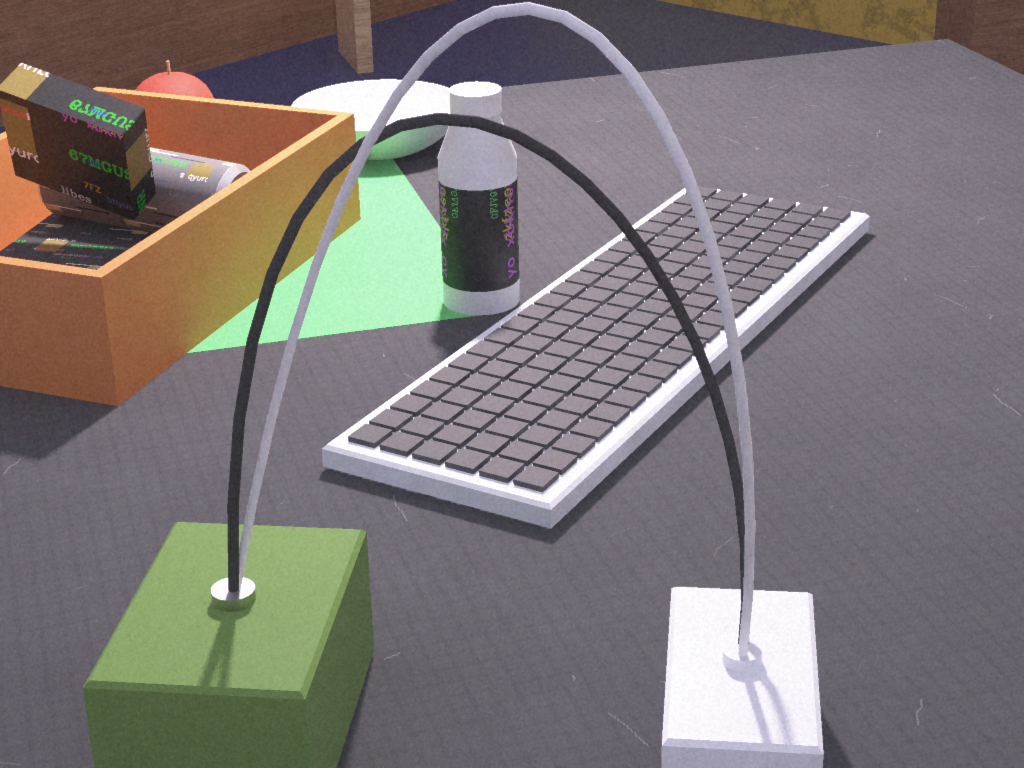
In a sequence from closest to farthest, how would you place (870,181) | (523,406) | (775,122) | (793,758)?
(793,758), (523,406), (870,181), (775,122)

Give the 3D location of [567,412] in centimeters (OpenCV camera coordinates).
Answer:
(2.8, 1.5, 90.6)

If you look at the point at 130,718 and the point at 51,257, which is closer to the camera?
the point at 130,718

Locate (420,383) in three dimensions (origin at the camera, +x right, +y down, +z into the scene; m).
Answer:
(-0.049, 0.000, 0.944)

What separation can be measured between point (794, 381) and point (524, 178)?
371mm

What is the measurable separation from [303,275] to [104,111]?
164mm

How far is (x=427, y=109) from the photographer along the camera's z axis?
137.2cm

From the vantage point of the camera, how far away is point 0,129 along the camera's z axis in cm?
413.8

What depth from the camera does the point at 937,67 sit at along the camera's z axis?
1.512m

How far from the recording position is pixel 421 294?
3.568 feet

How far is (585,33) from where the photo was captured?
1.595 feet

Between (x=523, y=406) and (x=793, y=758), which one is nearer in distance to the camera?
(x=793, y=758)

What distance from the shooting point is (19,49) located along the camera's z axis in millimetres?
4134

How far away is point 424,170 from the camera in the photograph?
1.297 meters

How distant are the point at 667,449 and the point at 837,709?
0.226 m

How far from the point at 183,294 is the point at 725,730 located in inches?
19.53

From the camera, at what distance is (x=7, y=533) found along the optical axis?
0.838 meters
